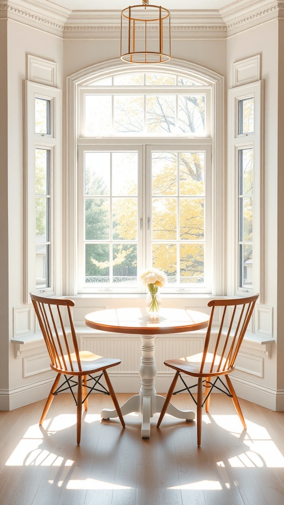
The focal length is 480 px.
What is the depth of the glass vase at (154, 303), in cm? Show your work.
Edge pixels: (154, 293), (153, 318)
True size ≈ 18.6 cm
Apparent size = √((154 - 153)² + (318 - 293)²) = 25 px
Distance = focal length × true size / apparent size = 480 × 18.6 / 25 = 357.1 cm
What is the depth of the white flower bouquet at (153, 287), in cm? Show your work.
Edge pixels: (147, 269), (157, 315)
True size ≈ 35.0 cm
Apparent size = √((157 - 147)² + (315 - 269)²) = 47 px
Distance = focal length × true size / apparent size = 480 × 35.0 / 47 = 357.4 cm
